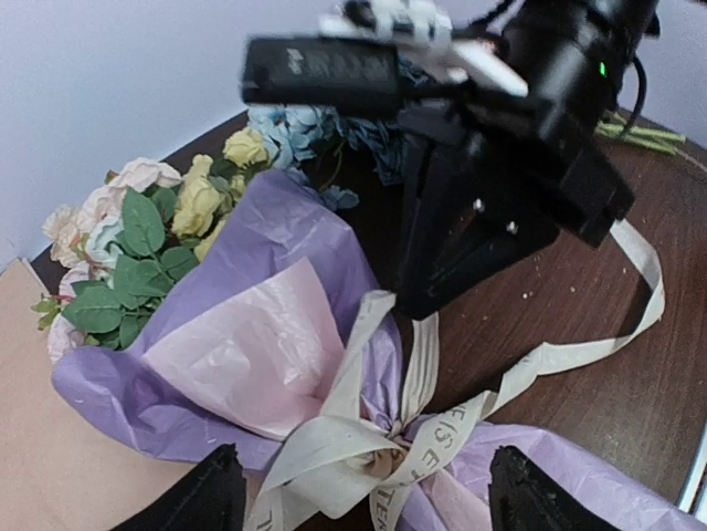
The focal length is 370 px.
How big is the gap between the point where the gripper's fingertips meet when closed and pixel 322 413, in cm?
7.2

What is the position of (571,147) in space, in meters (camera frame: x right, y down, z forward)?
(0.064, -0.040, 0.098)

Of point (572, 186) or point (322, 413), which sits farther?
point (322, 413)

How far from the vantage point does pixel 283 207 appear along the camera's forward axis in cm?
24.8

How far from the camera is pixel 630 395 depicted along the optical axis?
0.692ft

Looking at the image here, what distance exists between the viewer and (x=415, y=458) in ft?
0.500

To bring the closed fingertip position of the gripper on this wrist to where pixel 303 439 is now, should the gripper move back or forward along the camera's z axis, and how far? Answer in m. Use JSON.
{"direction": "forward", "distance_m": 0.043}

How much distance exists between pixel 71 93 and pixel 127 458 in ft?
1.561

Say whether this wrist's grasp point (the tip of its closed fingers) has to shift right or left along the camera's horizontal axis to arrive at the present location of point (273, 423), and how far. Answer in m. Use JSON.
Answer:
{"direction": "left", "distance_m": 0.043}

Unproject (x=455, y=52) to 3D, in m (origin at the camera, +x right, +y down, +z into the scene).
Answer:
(0.030, -0.072, 0.103)

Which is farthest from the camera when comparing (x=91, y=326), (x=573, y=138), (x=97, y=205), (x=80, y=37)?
(x=80, y=37)

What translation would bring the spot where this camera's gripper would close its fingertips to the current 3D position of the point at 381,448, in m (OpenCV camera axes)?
(0.006, 0.015, 0.043)

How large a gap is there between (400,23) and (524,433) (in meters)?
0.174

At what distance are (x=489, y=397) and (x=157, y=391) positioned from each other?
19.1cm

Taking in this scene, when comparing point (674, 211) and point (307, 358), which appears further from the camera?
point (674, 211)

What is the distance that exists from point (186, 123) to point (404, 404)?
0.561 m

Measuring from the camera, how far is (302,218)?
248 millimetres

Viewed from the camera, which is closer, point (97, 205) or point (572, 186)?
point (572, 186)

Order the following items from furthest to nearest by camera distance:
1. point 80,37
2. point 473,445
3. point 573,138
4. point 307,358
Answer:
point 80,37 > point 307,358 > point 473,445 > point 573,138

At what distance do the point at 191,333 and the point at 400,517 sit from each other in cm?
13.2

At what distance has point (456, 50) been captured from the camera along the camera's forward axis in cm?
10.2

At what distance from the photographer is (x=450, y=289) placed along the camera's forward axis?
0.164m

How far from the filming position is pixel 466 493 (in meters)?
0.139

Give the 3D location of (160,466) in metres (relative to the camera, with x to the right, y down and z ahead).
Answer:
(-0.143, 0.134, 0.214)

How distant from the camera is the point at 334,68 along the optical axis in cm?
10.0

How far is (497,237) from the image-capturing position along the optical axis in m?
0.155

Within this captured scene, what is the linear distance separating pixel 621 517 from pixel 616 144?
47.0 cm
